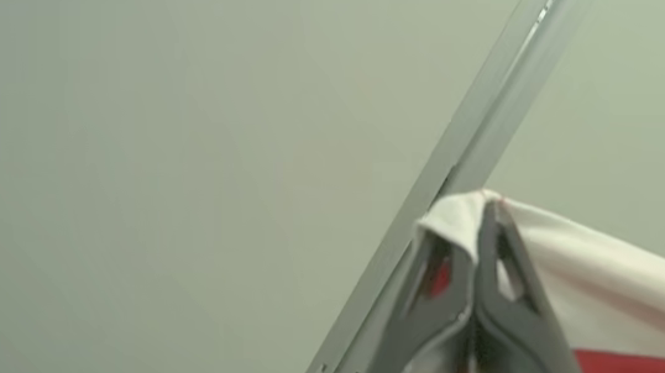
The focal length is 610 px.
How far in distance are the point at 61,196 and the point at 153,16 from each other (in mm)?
146

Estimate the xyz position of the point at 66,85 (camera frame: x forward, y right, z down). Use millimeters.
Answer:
(450, -178, -68)

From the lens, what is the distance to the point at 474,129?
57.3cm

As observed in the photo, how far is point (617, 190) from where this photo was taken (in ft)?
2.039

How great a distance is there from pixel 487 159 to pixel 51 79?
36.8cm

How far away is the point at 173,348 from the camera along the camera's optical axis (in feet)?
1.792

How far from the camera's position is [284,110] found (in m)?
0.511

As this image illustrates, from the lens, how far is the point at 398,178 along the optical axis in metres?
0.569

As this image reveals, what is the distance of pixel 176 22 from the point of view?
461 millimetres

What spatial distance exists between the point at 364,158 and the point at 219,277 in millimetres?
161

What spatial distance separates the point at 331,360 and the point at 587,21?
1.386ft

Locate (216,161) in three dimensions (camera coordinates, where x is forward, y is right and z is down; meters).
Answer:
(0.504, -0.089, -0.020)

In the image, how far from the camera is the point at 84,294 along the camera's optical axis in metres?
0.502

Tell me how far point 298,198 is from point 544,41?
0.276 m

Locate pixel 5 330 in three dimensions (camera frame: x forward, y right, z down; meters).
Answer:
(0.488, -0.237, 0.107)

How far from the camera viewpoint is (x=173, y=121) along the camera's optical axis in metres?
0.483

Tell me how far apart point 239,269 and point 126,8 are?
0.227m

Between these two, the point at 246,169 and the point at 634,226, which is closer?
the point at 246,169

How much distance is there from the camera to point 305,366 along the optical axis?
0.601m

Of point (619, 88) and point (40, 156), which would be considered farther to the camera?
point (619, 88)
